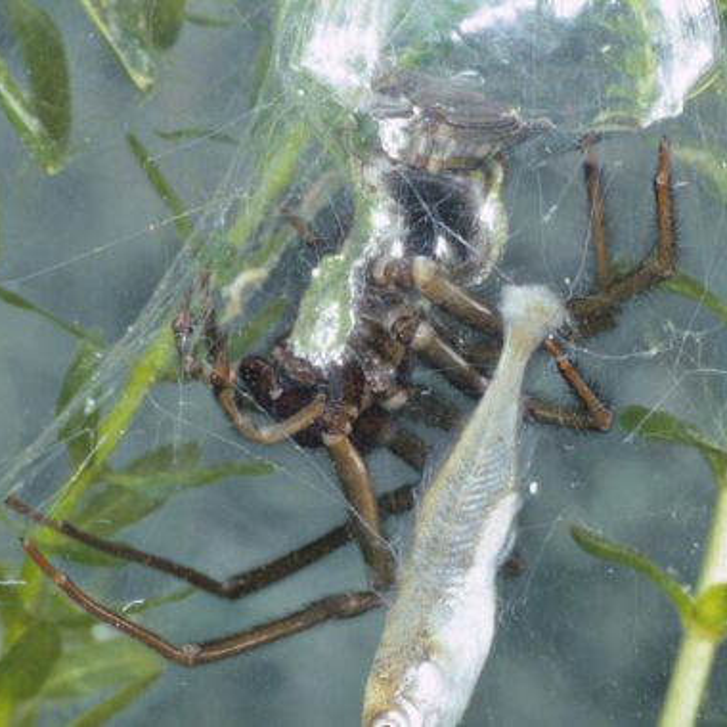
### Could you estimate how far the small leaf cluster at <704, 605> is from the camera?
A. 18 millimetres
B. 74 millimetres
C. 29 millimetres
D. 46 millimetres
B

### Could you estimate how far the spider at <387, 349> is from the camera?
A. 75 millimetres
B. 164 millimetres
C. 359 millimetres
A

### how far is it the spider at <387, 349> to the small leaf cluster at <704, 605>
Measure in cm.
1.5 centimetres

